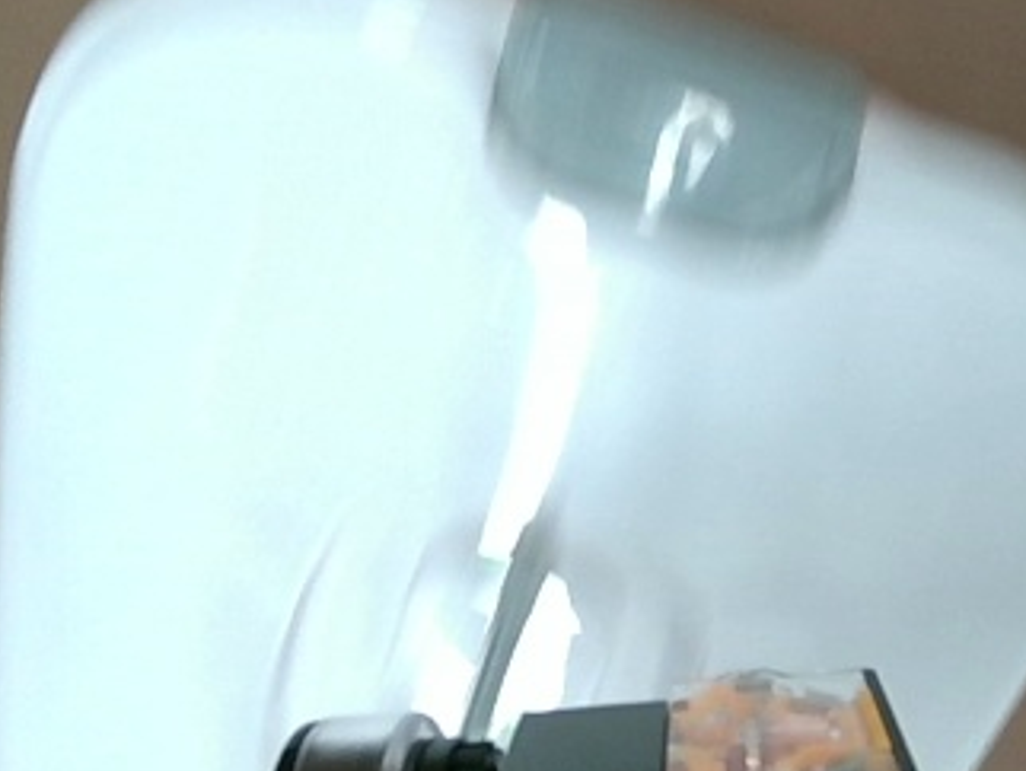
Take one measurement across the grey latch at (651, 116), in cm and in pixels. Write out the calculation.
Real size ≈ 6.7 cm
Endpoints: (499, 66), (853, 184)
Size in pixels = √((853 - 499)² + (184 - 66)²) = 373 px
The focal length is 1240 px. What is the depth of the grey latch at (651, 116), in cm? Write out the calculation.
Depth = focal length × real size / size in pixels = 1240 × 6.7 / 373 = 22.3 cm
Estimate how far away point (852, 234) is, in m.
0.23
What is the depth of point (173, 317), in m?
0.25
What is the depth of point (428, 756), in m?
0.13
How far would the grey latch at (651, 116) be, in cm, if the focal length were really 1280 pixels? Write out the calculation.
Depth = focal length × real size / size in pixels = 1280 × 6.7 / 373 = 23.0 cm
